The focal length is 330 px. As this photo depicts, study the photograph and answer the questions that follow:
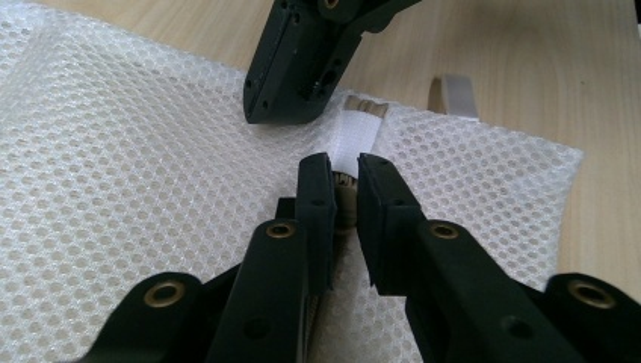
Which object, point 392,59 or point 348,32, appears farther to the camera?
point 392,59

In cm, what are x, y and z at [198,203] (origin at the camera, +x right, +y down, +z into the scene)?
(-4.0, 0.7, 10.8)

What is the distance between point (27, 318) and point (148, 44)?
97 millimetres

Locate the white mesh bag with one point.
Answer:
[114, 152]

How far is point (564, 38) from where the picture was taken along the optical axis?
16.5 cm

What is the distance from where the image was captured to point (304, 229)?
61mm

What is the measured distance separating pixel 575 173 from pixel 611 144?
38 mm

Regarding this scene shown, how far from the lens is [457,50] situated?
0.497 feet

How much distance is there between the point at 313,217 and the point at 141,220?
0.224 ft

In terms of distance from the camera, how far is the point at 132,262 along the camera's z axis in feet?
0.32

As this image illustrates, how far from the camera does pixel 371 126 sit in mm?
120

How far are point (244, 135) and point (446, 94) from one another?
87 millimetres

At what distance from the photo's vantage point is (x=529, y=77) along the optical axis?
0.15 m

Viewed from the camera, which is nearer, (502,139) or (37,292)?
(37,292)

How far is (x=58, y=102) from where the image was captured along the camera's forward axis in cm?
11.3

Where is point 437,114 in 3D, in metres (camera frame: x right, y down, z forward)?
(0.045, -0.026, 0.127)

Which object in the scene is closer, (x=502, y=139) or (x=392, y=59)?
(x=502, y=139)

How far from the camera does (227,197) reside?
0.361 feet
